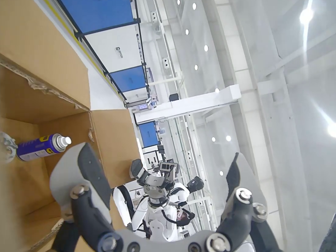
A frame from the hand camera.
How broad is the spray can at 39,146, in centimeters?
4.4
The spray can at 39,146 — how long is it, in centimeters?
12.1
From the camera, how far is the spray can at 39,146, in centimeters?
30.2
